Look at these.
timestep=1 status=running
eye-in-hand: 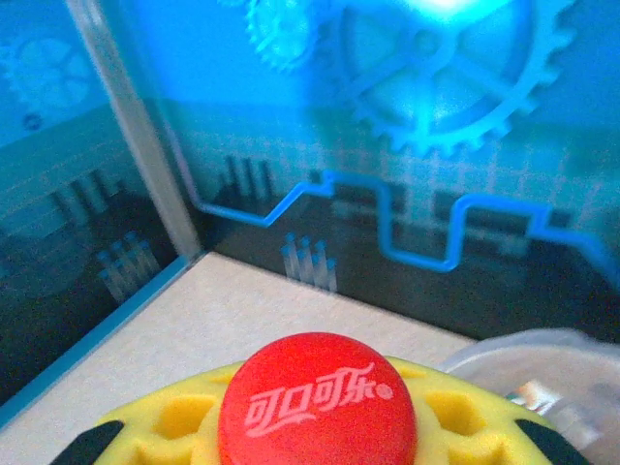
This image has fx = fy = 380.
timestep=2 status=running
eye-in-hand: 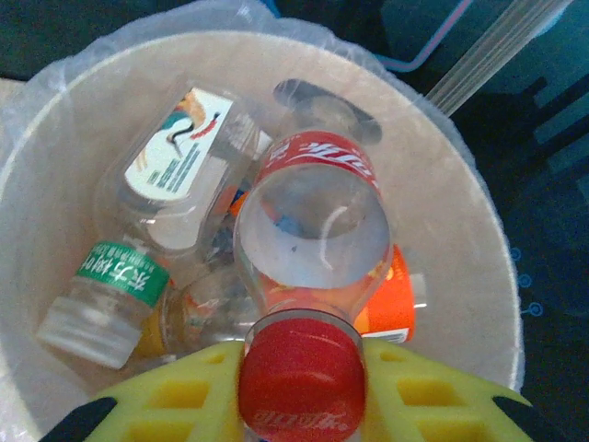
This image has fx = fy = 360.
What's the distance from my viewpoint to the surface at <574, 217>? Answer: 41.3 cm.
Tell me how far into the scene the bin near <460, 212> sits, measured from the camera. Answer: 23.5 cm.
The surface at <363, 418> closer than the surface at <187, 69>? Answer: Yes.
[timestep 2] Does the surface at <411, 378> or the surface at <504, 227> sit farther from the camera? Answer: The surface at <504, 227>.
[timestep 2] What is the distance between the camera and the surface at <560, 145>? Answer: 43.0 cm.
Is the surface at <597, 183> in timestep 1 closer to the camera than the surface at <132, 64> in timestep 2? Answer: No.
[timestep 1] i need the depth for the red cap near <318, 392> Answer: 6.3 cm.
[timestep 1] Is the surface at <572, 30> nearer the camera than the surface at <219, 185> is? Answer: Yes.
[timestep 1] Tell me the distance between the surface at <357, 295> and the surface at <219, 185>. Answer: 37.1 cm.
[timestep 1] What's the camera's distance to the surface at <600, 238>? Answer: 46.8 cm.
